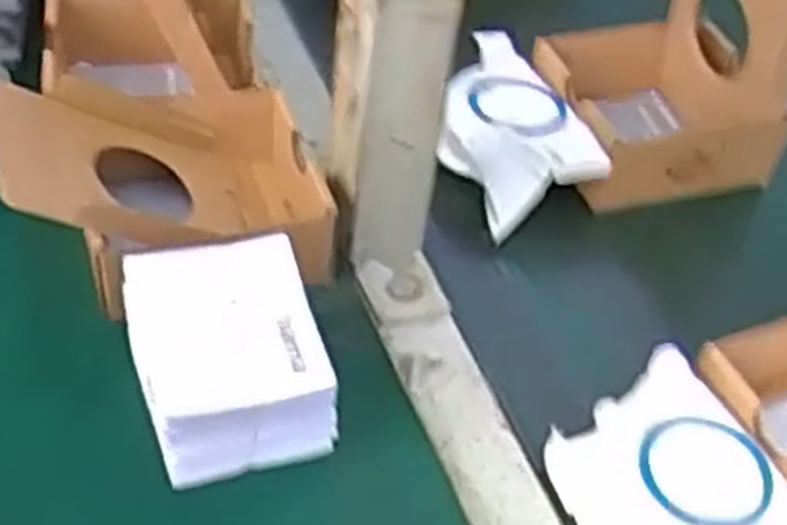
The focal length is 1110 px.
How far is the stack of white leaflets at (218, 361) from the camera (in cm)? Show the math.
Edge pixels: (200, 246), (254, 472)
Physical span ≈ 9.9 cm
Span in pixels = √((254 - 200)² + (472 - 246)²) = 232 px
Distance = focal length · physical span / span in pixels = 1110 · 9.9 / 232 = 47.4 cm
